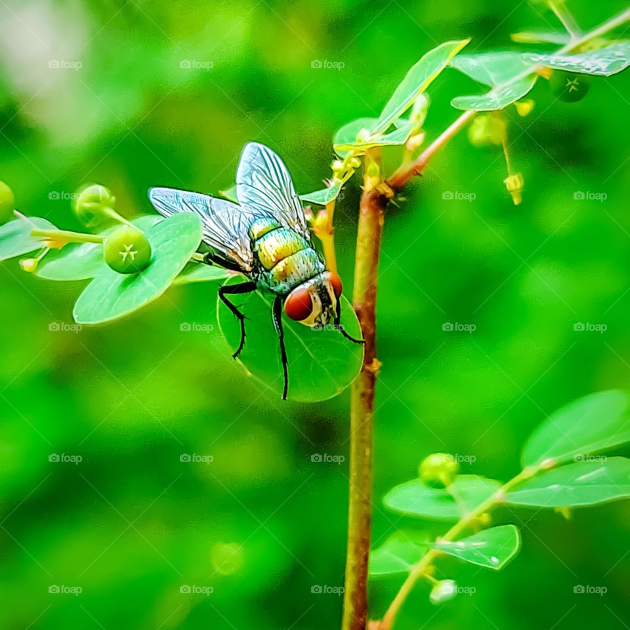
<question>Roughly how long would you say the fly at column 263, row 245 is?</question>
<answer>1.2 centimetres</answer>
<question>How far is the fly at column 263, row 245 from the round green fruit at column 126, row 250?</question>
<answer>1.0 centimetres</answer>
